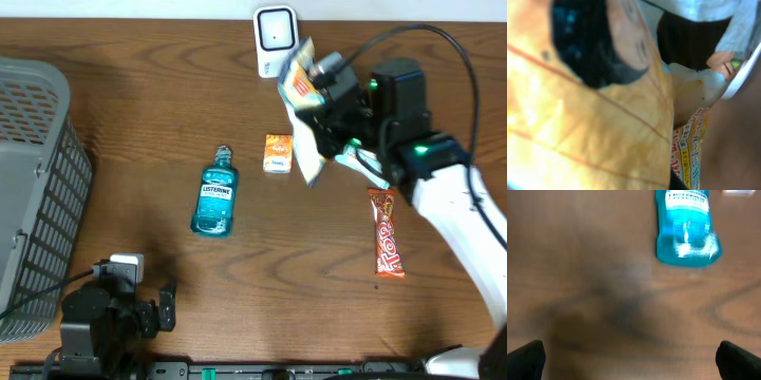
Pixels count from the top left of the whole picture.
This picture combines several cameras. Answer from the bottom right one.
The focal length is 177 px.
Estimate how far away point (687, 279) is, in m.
0.219
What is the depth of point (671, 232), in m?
0.208
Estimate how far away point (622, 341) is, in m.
0.183
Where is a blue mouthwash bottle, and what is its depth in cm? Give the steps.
Pixel: (687, 227)
Endpoints: (657, 229), (712, 228)
Size in the image = √((712 − 657)² + (229 − 228)²) = 55 px
Real size ≈ 6.6 cm
Distance = focal length × real size ÷ size in the image = 177 × 6.6 ÷ 55 = 21.2 cm
